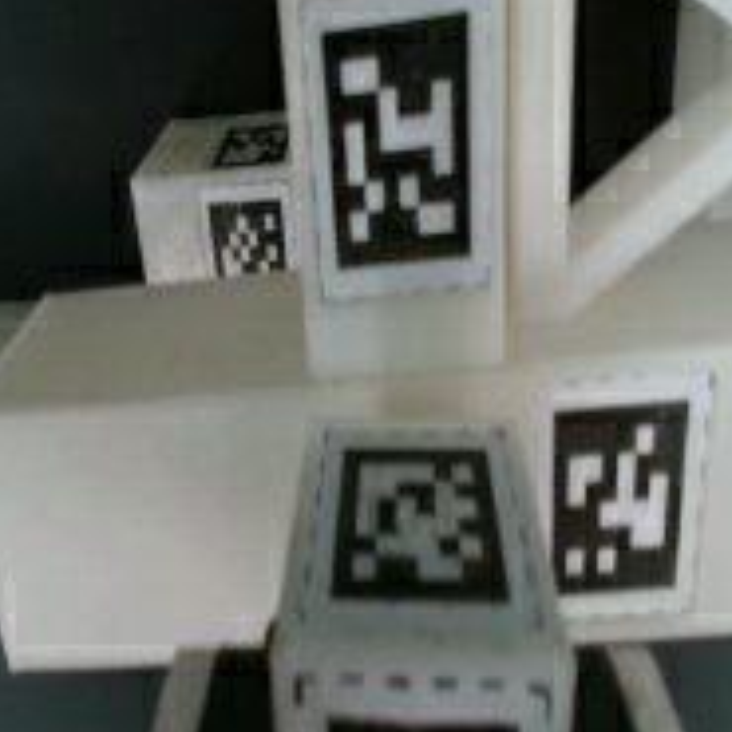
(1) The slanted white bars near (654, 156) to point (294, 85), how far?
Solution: 5.8 centimeters
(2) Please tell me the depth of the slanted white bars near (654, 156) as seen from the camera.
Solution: 10.0 centimeters
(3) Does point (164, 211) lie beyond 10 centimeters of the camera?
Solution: yes
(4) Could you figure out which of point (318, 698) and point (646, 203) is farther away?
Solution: point (646, 203)
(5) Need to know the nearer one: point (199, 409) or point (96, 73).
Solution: point (199, 409)
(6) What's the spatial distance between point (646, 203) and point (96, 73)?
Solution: 16.2 centimeters
